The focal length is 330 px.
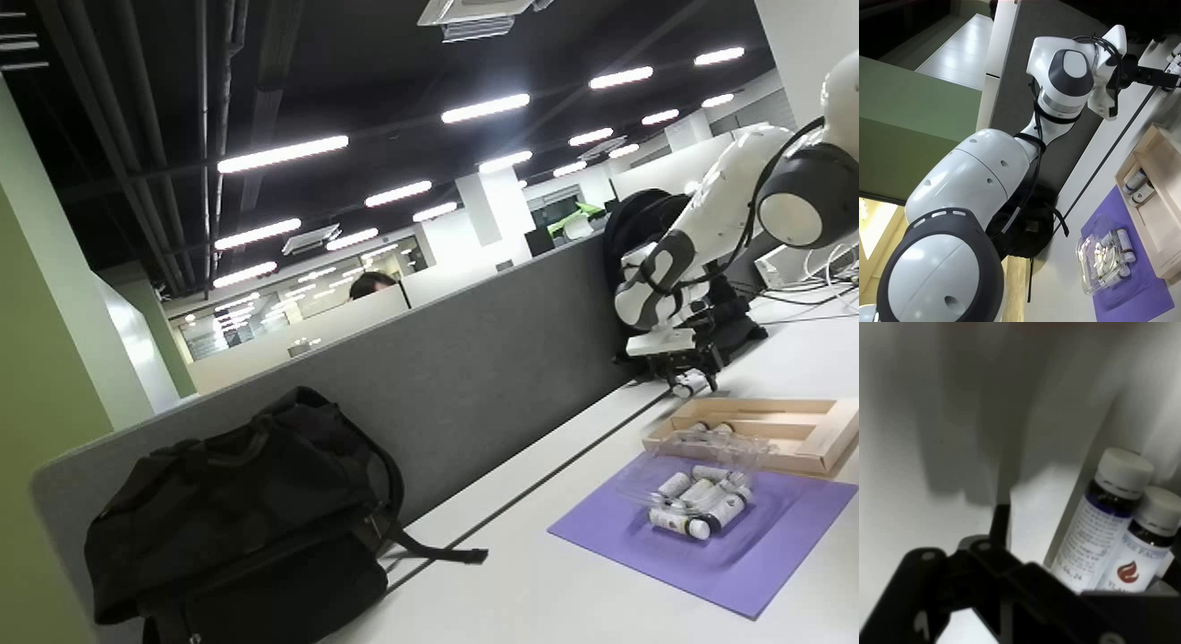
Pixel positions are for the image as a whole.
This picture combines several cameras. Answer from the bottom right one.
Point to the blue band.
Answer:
(1106, 507)

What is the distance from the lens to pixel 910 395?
0.14m

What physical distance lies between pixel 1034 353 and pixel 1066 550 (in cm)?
8.7

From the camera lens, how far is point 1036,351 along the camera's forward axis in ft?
0.42

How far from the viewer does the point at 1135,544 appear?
14.5 centimetres

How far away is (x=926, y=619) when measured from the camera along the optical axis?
0.09 m

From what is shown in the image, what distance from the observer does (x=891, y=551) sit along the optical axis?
0.566 feet

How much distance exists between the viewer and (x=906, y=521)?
0.539ft

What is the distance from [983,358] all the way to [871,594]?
143 millimetres

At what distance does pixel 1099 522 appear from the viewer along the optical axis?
0.14 metres

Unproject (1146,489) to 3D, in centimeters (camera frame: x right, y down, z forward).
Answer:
(5.8, 0.3, 14.8)

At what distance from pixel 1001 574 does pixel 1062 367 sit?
0.275 feet

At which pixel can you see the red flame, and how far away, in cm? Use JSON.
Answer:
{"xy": [1128, 575], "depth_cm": 15.0}

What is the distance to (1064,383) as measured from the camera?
0.437 feet

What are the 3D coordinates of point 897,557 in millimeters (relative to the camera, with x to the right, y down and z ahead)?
(-64, 39, 174)

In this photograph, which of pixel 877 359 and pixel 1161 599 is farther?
pixel 877 359

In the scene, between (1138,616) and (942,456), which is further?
(942,456)

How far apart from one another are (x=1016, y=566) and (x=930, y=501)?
73 millimetres

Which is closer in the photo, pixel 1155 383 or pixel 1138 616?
pixel 1138 616
